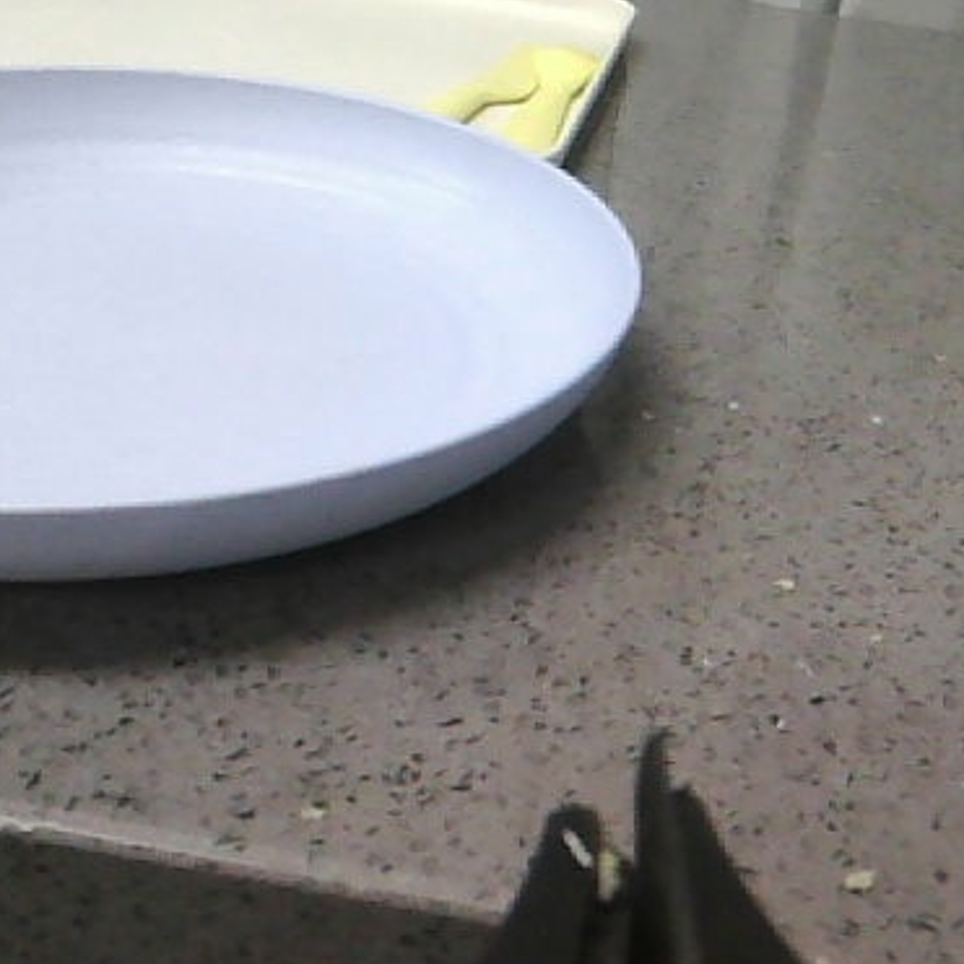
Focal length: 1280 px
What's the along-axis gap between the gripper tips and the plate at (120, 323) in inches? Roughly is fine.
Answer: 8 in
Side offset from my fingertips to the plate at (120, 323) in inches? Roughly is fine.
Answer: left: 5 in
